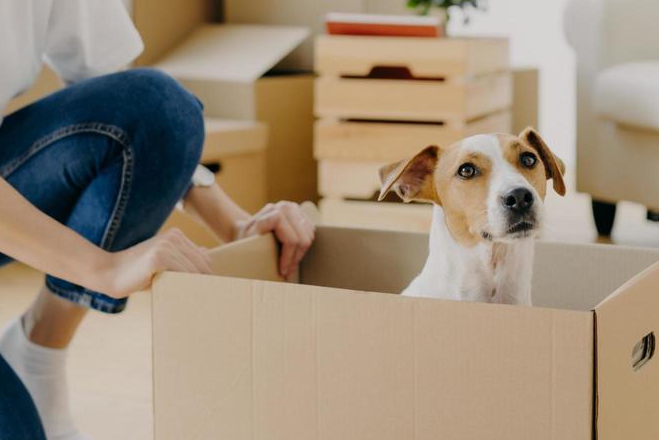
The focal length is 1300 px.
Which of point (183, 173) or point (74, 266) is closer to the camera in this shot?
point (74, 266)

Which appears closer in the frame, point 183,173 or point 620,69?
point 183,173

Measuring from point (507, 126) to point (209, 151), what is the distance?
91 cm

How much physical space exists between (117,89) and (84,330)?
0.81m

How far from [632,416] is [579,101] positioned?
77.0 inches

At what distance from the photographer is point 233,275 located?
1.56 metres

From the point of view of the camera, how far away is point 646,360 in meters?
1.34

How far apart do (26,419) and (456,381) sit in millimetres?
527

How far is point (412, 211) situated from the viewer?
3302 millimetres

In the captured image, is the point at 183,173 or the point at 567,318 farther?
the point at 183,173

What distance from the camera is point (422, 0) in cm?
324

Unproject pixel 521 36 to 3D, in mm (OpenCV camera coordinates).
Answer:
(664, -634, 4433)

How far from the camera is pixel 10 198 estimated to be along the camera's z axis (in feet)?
4.71

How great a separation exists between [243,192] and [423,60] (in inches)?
21.0

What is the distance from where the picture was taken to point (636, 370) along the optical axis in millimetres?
1304

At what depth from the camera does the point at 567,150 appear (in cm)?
443

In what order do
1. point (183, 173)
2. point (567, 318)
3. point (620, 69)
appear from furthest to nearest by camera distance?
point (620, 69), point (183, 173), point (567, 318)

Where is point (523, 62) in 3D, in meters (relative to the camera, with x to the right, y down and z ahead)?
(0.67, -0.54, 4.45)

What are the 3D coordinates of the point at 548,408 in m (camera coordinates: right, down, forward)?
(0.21, 0.18, 1.23)

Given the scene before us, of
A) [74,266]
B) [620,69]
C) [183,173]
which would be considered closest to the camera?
[74,266]

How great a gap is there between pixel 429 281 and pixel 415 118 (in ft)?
5.36

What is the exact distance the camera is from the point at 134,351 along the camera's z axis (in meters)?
2.25

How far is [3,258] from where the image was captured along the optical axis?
1758mm
